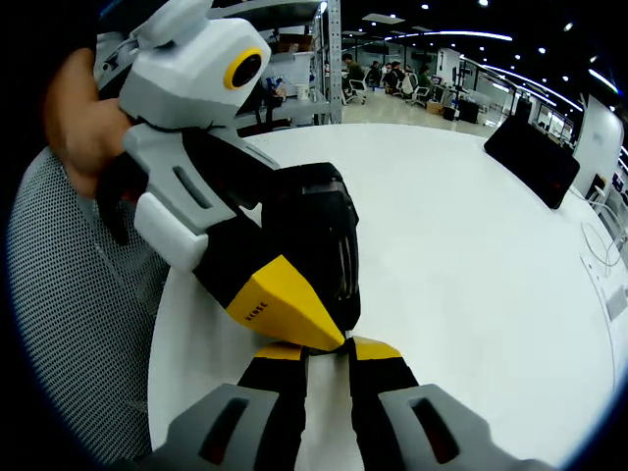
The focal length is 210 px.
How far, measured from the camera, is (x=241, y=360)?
0.12 m

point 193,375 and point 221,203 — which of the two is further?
point 193,375

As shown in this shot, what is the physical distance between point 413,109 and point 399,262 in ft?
14.86

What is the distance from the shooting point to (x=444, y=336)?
11.8 centimetres

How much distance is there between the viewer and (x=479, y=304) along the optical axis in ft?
0.42

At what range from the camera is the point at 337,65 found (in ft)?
2.05

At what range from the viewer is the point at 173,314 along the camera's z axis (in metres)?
0.14

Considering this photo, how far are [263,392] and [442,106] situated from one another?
15.641 ft

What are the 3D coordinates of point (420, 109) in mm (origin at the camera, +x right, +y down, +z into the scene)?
(2050, -2761, 3377)

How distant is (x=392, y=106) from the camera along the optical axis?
3.33 m

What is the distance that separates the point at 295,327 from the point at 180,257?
0.05m

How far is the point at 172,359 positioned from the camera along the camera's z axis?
0.358ft

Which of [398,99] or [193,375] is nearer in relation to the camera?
[193,375]

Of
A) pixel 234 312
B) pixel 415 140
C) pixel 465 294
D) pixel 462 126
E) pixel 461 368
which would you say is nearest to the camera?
pixel 234 312

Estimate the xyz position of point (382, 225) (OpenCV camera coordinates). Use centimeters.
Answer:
(5.7, -1.5, 19.3)

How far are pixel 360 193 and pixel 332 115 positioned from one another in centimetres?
76.1

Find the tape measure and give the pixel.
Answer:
[294, 264]

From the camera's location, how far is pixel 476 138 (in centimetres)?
40.9
